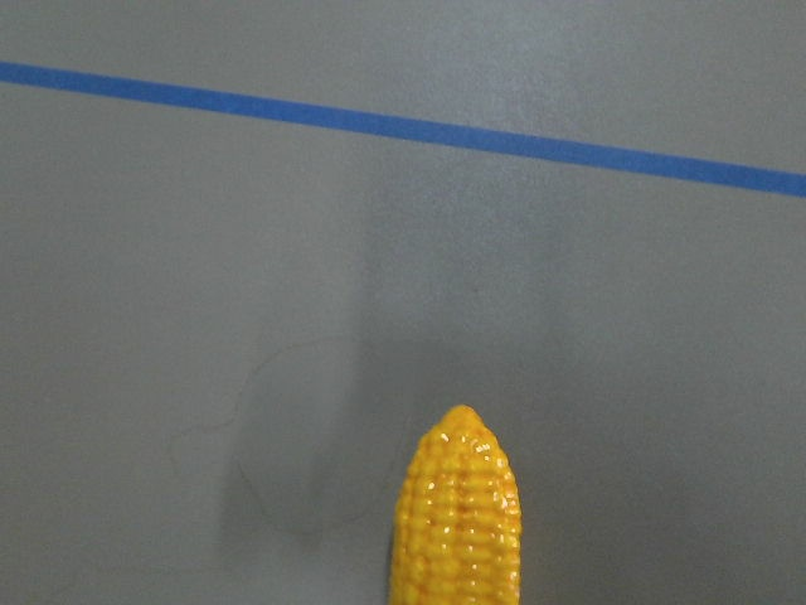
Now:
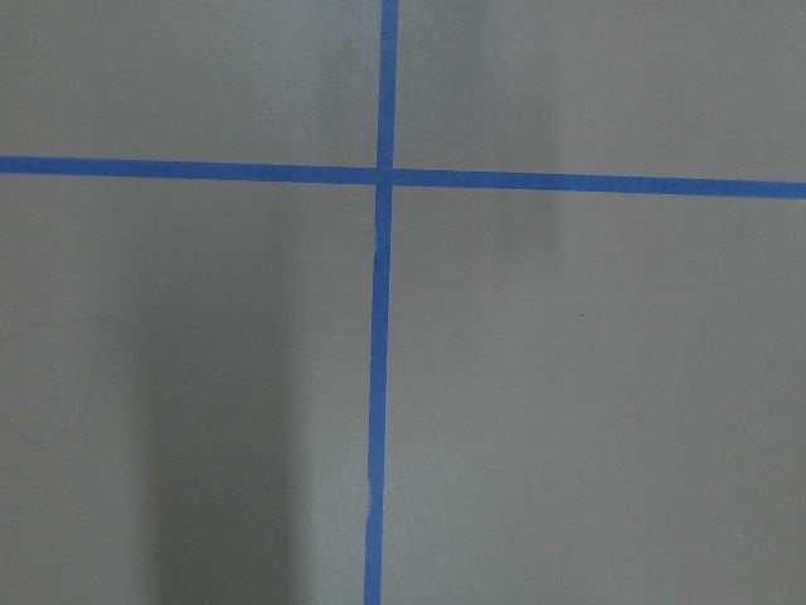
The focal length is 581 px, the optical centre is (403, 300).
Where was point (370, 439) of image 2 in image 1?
out of view
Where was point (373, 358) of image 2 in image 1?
out of view
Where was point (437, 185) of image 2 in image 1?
out of view
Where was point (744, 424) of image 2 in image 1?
out of view
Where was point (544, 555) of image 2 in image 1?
out of view
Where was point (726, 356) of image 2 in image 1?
out of view
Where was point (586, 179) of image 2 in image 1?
out of view
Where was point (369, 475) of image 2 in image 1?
out of view
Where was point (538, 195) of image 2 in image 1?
out of view
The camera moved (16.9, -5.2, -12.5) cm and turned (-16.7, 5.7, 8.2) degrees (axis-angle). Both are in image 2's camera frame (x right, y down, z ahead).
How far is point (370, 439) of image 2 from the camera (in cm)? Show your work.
Match in image 1: out of view, so can't triangulate
Depth by eye ≈ 35.2 cm
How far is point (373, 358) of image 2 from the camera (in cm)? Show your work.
Match in image 1: out of view, so can't triangulate
Depth by eye ≈ 35.1 cm
